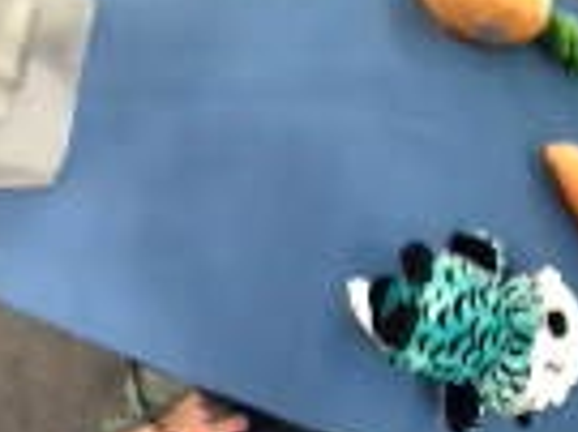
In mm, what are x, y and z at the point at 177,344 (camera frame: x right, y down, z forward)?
(-86, 108, 258)

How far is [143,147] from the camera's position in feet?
0.906

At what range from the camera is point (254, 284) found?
10.19 inches

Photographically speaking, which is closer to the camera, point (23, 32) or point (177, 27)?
point (23, 32)

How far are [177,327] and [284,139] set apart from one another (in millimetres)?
174

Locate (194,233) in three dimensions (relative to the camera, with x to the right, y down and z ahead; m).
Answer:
(-0.075, 0.013, 0.267)

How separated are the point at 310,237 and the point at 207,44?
182 mm

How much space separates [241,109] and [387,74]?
117 millimetres

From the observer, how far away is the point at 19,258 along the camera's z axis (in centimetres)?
28.0

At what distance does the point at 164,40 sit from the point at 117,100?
0.238 ft

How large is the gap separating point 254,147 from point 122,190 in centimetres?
12.3

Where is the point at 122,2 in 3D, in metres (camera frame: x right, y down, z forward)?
(-0.144, -0.232, 0.289)

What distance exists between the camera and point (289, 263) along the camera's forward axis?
259mm

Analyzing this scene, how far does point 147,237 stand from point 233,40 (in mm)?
187

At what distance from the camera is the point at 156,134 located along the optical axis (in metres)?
0.276

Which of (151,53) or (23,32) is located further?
(151,53)

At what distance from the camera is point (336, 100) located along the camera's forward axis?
266 mm

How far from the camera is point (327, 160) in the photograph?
26.3 centimetres

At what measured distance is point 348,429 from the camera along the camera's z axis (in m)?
0.240

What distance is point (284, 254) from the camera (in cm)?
26.0
